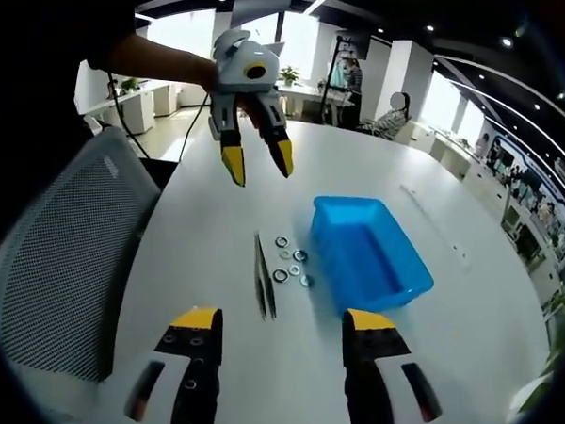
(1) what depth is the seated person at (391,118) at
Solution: 1778 millimeters
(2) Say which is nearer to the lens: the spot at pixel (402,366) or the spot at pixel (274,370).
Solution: the spot at pixel (402,366)
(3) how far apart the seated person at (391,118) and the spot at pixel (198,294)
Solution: 2330 millimeters
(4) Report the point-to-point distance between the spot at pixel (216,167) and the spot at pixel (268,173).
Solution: 116 millimeters
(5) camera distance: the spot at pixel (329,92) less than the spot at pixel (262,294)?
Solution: no
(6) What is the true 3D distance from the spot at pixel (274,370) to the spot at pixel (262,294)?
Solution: 87 millimeters
